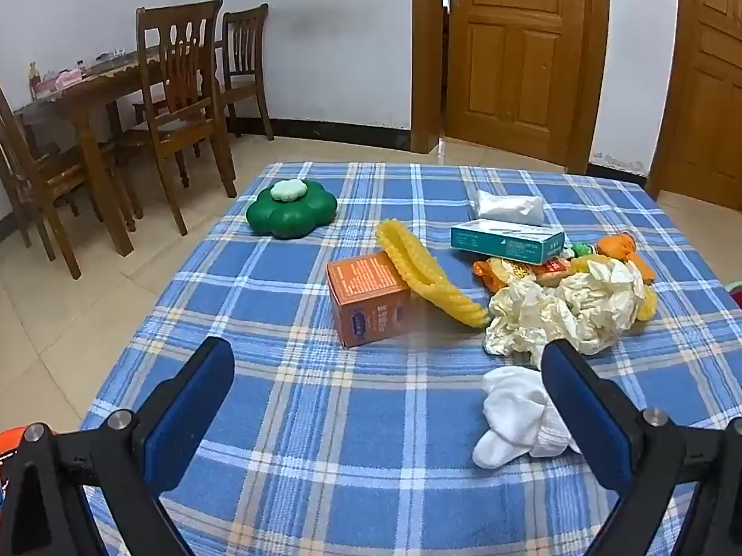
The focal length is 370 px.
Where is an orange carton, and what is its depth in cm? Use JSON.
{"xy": [370, 293], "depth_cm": 22.9}
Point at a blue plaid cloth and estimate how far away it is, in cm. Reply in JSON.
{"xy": [333, 486], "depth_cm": 16.1}
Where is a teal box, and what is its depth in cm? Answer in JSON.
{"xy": [535, 245], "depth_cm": 26.4}
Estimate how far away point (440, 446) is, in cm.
18.1
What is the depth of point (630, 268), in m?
0.21
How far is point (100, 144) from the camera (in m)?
1.14
